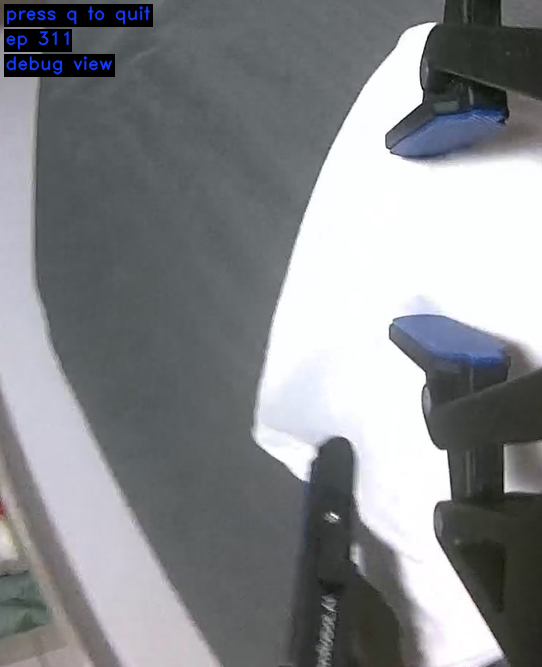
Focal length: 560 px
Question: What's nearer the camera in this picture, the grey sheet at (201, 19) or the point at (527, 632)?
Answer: point at (527, 632)

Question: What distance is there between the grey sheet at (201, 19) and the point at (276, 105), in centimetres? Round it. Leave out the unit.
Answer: 7

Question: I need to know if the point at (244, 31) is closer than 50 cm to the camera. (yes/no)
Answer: Yes

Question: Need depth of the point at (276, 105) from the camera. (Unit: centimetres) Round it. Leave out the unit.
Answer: 21

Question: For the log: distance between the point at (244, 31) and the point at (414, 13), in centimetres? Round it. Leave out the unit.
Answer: 10

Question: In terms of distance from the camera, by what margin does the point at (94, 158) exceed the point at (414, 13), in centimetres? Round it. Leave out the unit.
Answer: 27

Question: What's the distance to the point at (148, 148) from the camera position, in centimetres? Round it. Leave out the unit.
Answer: 33

